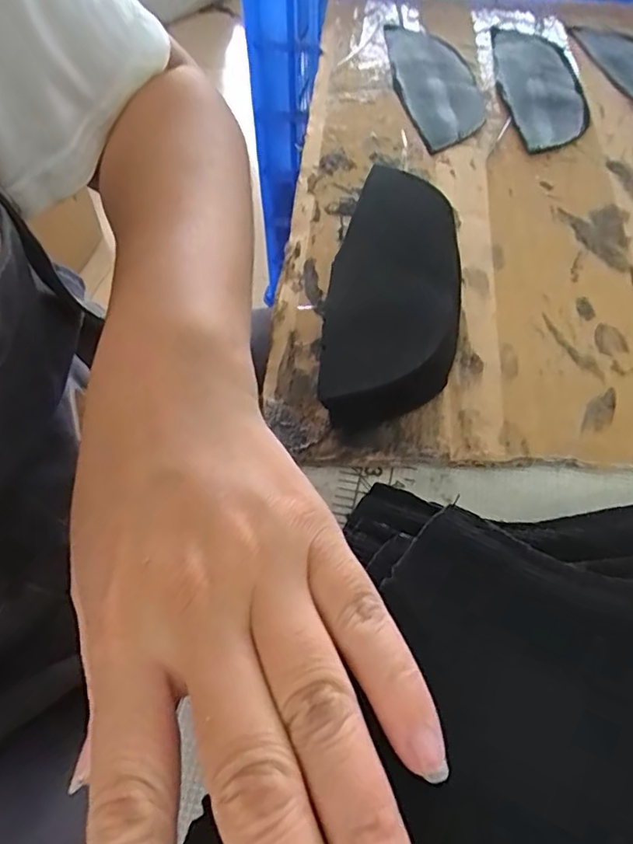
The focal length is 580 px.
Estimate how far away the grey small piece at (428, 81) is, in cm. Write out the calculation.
Opposite edges: (387, 24), (450, 148)
True size ≈ 8.2 cm
Size in the image = √((450 − 387)² + (148 − 24)²) = 139 px
Depth = focal length × true size / size in the image = 580 × 8.2 / 139 = 34.2 cm
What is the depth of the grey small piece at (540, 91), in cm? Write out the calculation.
Opposite edges: (494, 28), (551, 150)
True size ≈ 7.9 cm
Size in the image = √((551 − 494)² + (150 − 28)²) = 135 px
Depth = focal length × true size / size in the image = 580 × 7.9 / 135 = 33.9 cm
